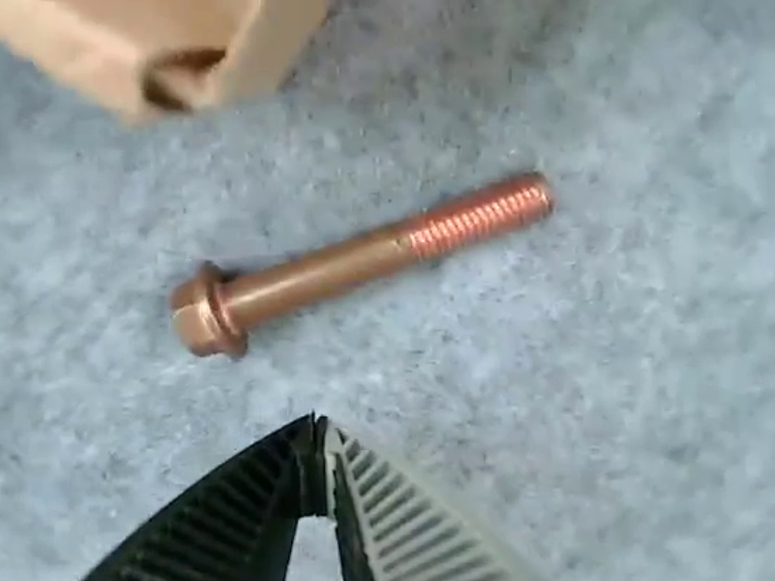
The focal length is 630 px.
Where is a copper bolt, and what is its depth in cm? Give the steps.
Position in the image: (357, 263)
Endpoints: (175, 323), (545, 216)
Size in the image = sqrt((545 - 175)^2 + (323 - 216)^2) = 385 px
Physical size ≈ 7.5 cm
Depth = focal length * physical size / size in the image = 630 * 7.5 / 385 = 12.3 cm
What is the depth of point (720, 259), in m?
0.13
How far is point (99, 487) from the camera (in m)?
0.15
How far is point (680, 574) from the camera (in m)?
0.16
